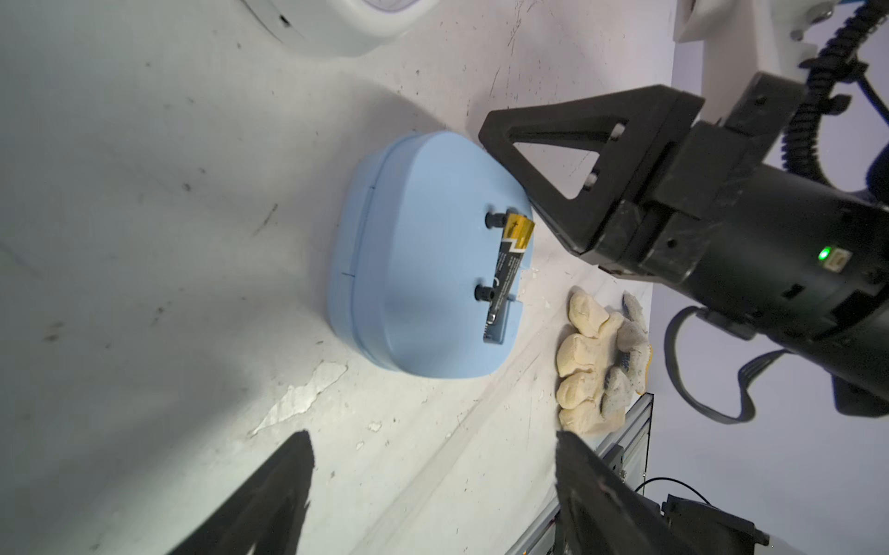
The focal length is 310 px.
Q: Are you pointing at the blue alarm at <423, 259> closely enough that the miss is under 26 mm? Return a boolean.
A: False
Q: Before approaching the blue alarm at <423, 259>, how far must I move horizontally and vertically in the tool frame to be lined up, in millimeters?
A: left: 5 / up: 42
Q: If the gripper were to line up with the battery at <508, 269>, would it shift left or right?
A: right
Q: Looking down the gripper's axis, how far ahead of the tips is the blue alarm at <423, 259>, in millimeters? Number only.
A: 38
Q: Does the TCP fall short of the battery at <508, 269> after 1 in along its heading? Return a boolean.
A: True
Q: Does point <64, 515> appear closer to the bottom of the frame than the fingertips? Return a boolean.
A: True
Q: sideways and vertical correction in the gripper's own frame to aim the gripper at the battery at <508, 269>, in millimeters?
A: right: 32 / up: 26
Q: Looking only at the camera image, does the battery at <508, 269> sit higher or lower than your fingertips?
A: Higher
